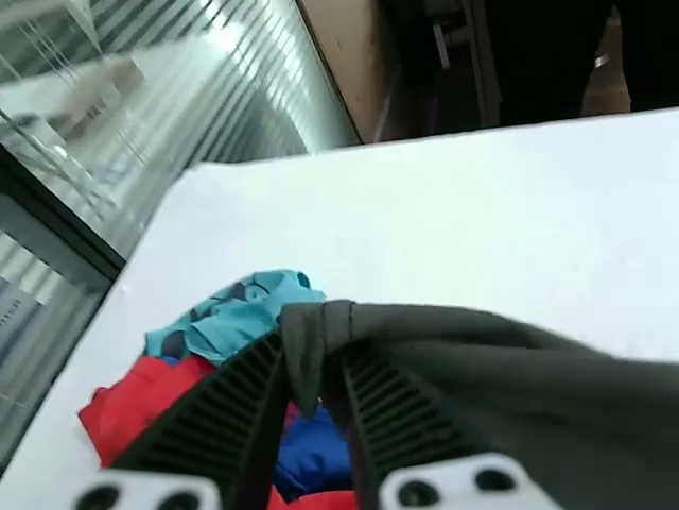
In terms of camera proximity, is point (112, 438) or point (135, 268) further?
point (135, 268)

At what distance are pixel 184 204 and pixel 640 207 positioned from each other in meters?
0.54

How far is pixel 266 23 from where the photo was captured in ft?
3.45

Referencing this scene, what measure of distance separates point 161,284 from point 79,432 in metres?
0.18

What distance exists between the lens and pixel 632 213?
0.42m

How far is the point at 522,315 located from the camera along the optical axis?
39.3 centimetres

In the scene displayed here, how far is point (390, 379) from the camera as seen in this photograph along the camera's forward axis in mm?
102

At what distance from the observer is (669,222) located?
0.40 metres

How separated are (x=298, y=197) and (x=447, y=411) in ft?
1.69

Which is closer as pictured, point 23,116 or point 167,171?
point 23,116

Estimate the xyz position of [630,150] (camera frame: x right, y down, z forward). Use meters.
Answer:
(0.279, -0.100, 0.461)

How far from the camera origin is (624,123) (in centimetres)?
48.5

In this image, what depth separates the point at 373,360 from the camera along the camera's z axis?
0.358 ft

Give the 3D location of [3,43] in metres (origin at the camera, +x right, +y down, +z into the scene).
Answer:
(-0.395, -0.249, 0.559)

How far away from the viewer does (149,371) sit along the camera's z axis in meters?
0.39

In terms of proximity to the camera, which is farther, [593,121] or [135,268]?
[135,268]

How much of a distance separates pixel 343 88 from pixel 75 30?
0.79 meters

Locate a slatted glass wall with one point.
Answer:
(160, 105)
